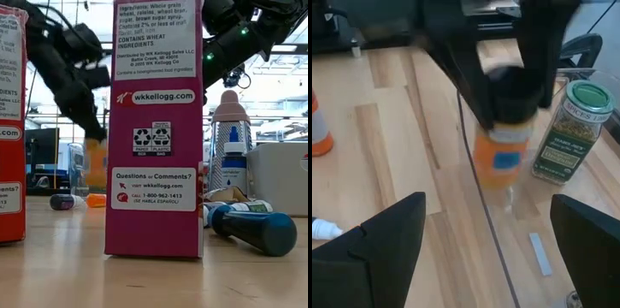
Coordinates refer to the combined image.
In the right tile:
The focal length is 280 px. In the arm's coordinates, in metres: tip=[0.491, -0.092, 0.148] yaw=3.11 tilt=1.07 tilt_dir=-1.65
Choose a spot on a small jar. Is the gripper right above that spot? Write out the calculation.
Small jar: pixel (500, 154)
Going straight down, the gripper lands at: (462, 302)
Error right in the image ≈ 0.020 m
Error up in the image ≈ 0.082 m
Image right, in the arm's axes = (cos(yaw), sin(yaw)) = (cos(3.11), sin(3.11)) = (-1.000, 0.032)
Image up, in the arm's axes = (-sin(yaw), cos(yaw)) = (-0.032, -1.000)
Move = error right × image right + error up × image up = 0.020 × (-1.000, 0.032) + 0.082 × (-0.032, -1.000) = (-0.023, -0.081) m
New position = tip + move = (0.491, -0.092) + (-0.023, -0.081) = (0.468, -0.173) m
Distance to move = √((-0.023)² + (-0.081)²) = 0.084 m
Lined up (within 0.02 m)? 0.084 ≥ 0.02, so no
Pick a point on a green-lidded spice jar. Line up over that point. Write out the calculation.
Green-lidded spice jar: pixel (573, 128)
Going straight down, the gripper lands at: (462, 302)
Error right in the image ≈ 0.091 m
Error up in the image ≈ 0.124 m
Image right, in the arm's axes = (cos(yaw), sin(yaw)) = (cos(3.11), sin(3.11)) = (-1.000, 0.032)
Image up, in the arm's axes = (-sin(yaw), cos(yaw)) = (-0.032, -1.000)
Move = error right × image right + error up × image up = 0.091 × (-1.000, 0.032) + 0.124 × (-0.032, -1.000) = (-0.095, -0.121) m
New position = tip + move = (0.491, -0.092) + (-0.095, -0.121) = (0.396, -0.213) m
Distance to move = √((-0.095)² + (-0.121)²) = 0.154 m
Already lined up (within 0.02 m)? 0.154 ≥ 0.02, so no
